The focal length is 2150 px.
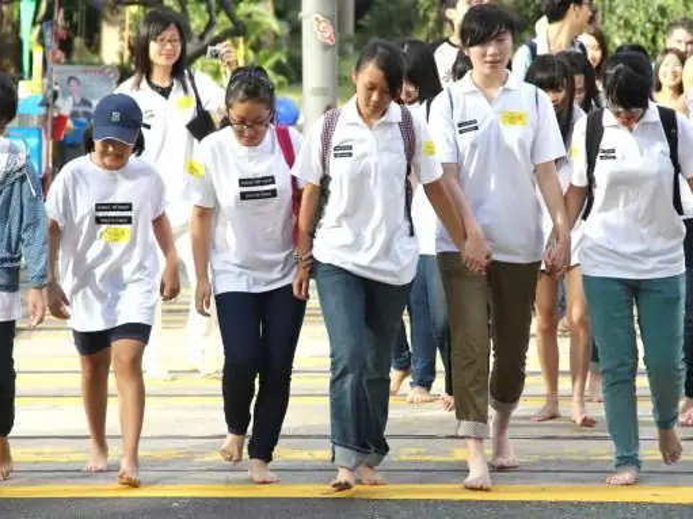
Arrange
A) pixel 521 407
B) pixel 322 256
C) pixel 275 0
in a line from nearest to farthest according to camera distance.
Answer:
pixel 322 256, pixel 521 407, pixel 275 0

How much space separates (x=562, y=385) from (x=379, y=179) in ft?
12.8

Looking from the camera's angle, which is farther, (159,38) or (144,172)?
(159,38)

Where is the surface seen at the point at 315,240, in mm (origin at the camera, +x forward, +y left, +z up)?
(8228, 120, 73)

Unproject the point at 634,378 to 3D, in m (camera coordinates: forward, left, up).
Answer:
(8.54, -1.15, -0.48)

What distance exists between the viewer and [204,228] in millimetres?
8513

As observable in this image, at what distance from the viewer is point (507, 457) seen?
8.89 meters

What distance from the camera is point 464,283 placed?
332 inches

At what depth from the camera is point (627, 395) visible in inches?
335

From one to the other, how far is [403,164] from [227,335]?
1001mm

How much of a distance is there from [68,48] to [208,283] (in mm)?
42338

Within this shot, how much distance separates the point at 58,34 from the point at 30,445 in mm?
32510

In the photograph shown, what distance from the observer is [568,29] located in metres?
12.1

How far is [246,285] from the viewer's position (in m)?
8.44

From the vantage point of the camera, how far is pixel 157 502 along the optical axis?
808 centimetres

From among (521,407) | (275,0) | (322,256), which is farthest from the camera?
(275,0)

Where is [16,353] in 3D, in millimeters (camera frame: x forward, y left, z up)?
(13542, 2077, -590)

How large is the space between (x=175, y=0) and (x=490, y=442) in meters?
37.0

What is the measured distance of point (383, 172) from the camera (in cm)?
809

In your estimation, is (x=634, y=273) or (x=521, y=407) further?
(x=521, y=407)

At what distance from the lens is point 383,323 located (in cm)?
833

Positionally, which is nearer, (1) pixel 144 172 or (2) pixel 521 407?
(1) pixel 144 172

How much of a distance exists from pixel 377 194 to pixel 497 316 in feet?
3.19
